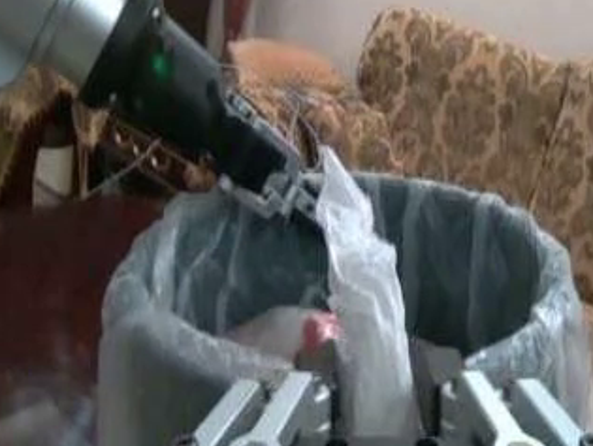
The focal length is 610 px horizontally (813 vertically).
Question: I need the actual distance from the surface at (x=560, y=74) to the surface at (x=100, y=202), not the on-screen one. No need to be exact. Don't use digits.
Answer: One hundred forty-two centimetres.

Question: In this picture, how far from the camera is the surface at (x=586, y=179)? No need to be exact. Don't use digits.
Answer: One hundred eighty centimetres.

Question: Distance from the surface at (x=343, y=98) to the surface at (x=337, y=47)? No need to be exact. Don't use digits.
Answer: Sixty-three centimetres.

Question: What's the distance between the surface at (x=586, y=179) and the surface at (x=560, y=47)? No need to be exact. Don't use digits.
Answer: Fifty-one centimetres.

